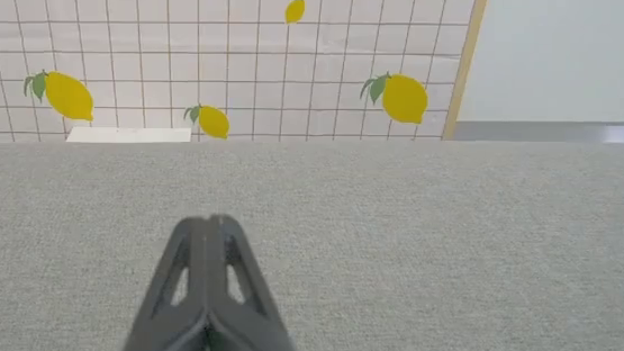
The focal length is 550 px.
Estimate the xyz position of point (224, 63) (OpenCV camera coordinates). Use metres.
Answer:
(-0.149, -0.193, 0.939)

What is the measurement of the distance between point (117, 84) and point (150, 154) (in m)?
0.548

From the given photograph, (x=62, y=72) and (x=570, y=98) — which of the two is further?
(x=570, y=98)

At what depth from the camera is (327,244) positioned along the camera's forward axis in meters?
0.340

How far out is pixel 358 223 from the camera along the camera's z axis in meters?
0.364

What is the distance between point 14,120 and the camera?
921mm

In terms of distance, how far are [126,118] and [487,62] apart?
0.731 meters

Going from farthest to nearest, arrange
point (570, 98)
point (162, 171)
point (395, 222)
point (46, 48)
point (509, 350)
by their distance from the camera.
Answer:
point (570, 98) → point (46, 48) → point (162, 171) → point (395, 222) → point (509, 350)

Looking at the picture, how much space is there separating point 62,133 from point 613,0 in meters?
1.080

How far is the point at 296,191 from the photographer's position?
0.393 m

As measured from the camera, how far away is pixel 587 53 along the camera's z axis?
1243mm

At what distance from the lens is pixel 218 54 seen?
0.929 metres

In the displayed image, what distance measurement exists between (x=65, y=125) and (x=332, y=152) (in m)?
0.673

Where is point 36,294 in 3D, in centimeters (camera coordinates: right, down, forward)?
(-14.8, 6.5, 27.4)

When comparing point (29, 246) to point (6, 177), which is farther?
point (6, 177)

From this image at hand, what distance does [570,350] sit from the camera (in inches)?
11.34

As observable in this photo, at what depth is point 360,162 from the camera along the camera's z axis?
1.478 feet

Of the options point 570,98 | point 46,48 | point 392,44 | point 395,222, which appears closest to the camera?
point 395,222

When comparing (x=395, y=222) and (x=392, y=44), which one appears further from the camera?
(x=392, y=44)

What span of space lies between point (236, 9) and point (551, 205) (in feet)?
2.075

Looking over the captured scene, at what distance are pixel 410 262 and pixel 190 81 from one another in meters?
0.699

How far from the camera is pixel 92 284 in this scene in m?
0.286

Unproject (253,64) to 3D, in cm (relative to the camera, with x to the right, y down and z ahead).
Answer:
(-10.0, -19.0, 94.9)
